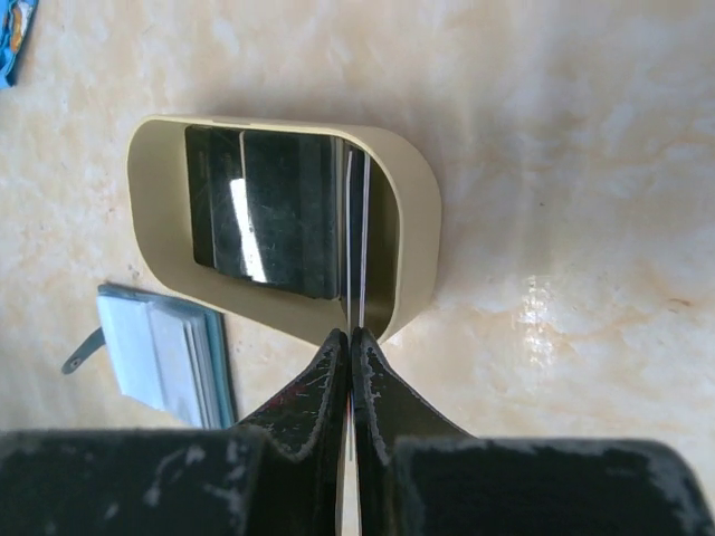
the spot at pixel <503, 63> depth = 19.1 cm
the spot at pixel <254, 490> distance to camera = 3.4 cm
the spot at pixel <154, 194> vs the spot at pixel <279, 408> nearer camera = the spot at pixel <279, 408>
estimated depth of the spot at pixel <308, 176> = 24.1 cm
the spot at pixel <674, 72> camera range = 16.0 cm
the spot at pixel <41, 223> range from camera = 46.8 cm
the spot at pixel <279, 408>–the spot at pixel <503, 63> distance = 16.5 cm
